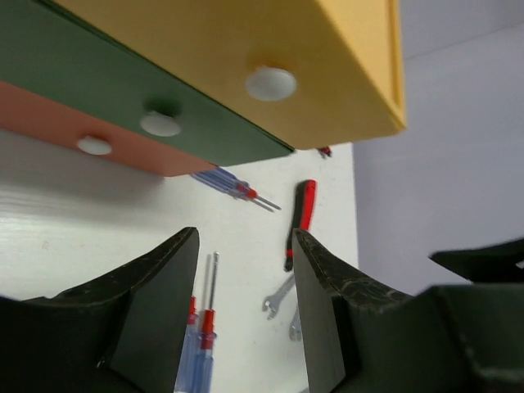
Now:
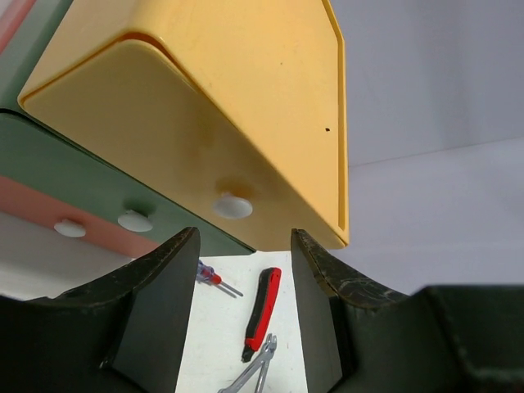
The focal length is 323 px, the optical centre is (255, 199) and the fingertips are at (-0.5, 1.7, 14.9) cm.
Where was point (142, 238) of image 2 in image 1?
[171, 148]
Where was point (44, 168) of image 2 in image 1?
[53, 63]
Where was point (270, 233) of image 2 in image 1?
[317, 118]
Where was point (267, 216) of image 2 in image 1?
[313, 92]
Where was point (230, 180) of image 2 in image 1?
[265, 46]
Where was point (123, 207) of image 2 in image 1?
[144, 108]
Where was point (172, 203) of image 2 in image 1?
[199, 94]
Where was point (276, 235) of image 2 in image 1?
[324, 120]
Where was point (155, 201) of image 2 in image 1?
[181, 94]
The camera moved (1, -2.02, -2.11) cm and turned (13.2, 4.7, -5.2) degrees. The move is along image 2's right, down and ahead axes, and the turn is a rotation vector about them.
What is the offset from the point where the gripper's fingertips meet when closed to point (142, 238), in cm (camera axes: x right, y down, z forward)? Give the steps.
Match in image 1: (171, 148)
Lens distortion: small
With the camera's turn undone = (171, 148) rotated by (-13.2, -4.7, 5.2) degrees = (145, 214)
Disparity in y = 214 - 238 = -24 px
Pixels from centre = 214 - 199 = 15 px
Depth = (focal length · move down - pixels from centre · move ahead) / disparity = (323 · (-2.02) - 15 · (-2.11)) / (-24) = (-652.46 - (-31.65)) / (-24) = -620.81 / (-24) = 25.9 cm
Right of the camera = (x - centre x) · depth / focal length = (142 - 255) · 25.9 / 323 = -9.1 cm
Down from the camera = (y - centre y) · depth / focal length = (238 - 199) · 25.9 / 323 = 3.1 cm
From the fingertips = (right, down, depth) - fingertips = (-9.1, 3.1, 25.9) - (-0.5, 1.7, 14.9) = (-8.6, 1.4, 11.0) cm
Between the fingers? no
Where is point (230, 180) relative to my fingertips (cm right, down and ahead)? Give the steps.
Match in image 1: (265, 46)
Lens distortion: small
With the camera's turn undone = (265, 46) rotated by (-13.2, -4.7, 5.2) degrees = (248, 130)
Disparity in y = 130 - 180 = -50 px
Pixels from centre = 130 - 199 = -69 px
Depth = (focal length · move down - pixels from centre · move ahead) / disparity = (323 · (-2.02) - (-69) · (-2.11)) / (-50) = (-652.46 - 145.59) / (-50) = -798.05 / (-50) = 16.0 cm
Right of the camera = (x - centre x) · depth / focal length = (230 - 255) · 16.0 / 323 = -1.2 cm
Down from the camera = (y - centre y) · depth / focal length = (180 - 199) · 16.0 / 323 = -0.9 cm
From the fingertips = (right, down, depth) - fingertips = (-1.2, -0.9, 16.0) - (-0.5, 1.7, 14.9) = (-0.7, -2.6, 1.1) cm
Between the fingers? no
